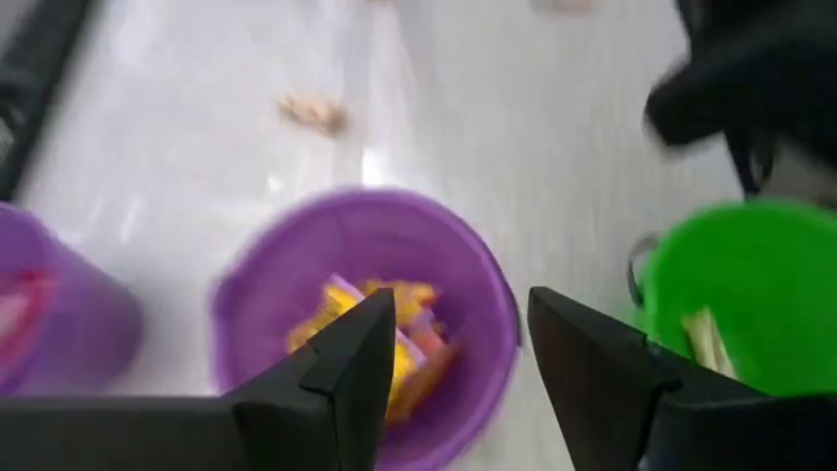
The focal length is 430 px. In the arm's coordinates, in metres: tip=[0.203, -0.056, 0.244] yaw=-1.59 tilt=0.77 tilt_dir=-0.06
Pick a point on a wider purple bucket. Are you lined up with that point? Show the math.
Wider purple bucket: at (364, 234)
Going straight down, the gripper lands at: (429, 387)
Error right in the picture ≈ -0.045 m
Error up in the picture ≈ 0.095 m
Picture right, in the arm's axes = (cos(yaw), sin(yaw)) = (cos(-1.59), sin(-1.59)) = (-0.019, -1.000)
Picture up, in the arm's axes = (-sin(yaw), cos(yaw)) = (1.000, -0.019)
Move = error right × picture right + error up × picture up = -0.045 × (-0.019, -1.000) + 0.095 × (1.000, -0.019) = (0.096, 0.043) m
New position = tip + move = (0.203, -0.056) + (0.096, 0.043) = (0.299, -0.013) m
Distance to move = √(0.096² + 0.043²) = 0.105 m
Lined up (within 0.02 m)? 0.105 ≥ 0.02, so no
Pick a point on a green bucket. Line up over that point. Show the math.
Green bucket: at (742, 262)
Going straight down, the gripper lands at: (429, 387)
Error right in the picture ≈ 0.208 m
Error up in the picture ≈ 0.073 m
Picture right, in the arm's axes = (cos(yaw), sin(yaw)) = (cos(-1.59), sin(-1.59)) = (-0.019, -1.000)
Picture up, in the arm's axes = (-sin(yaw), cos(yaw)) = (1.000, -0.019)
Move = error right × picture right + error up × picture up = 0.208 × (-0.019, -1.000) + 0.073 × (1.000, -0.019) = (0.069, -0.209) m
New position = tip + move = (0.203, -0.056) + (0.069, -0.209) = (0.272, -0.265) m
Distance to move = √(0.069² + (-0.209)²) = 0.220 m
Lined up to begin with (within 0.02 m)? 0.220 ≥ 0.02, so no
